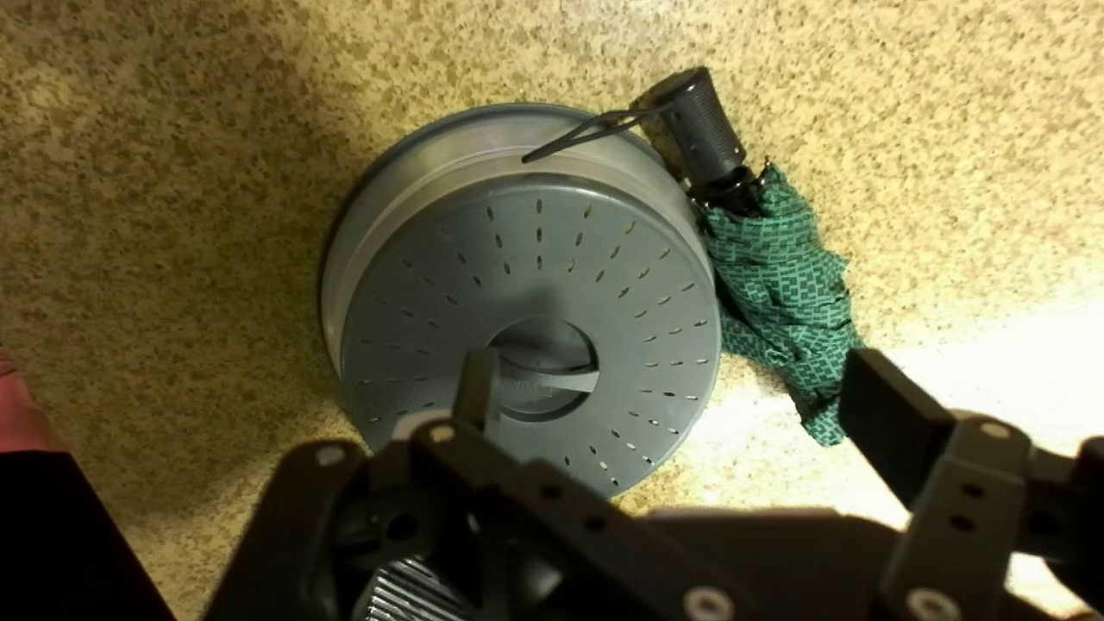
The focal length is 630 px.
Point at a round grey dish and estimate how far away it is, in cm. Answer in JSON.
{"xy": [535, 260], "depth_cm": 32.0}
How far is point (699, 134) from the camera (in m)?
0.349
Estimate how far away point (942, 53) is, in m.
0.391
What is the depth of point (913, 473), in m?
0.131
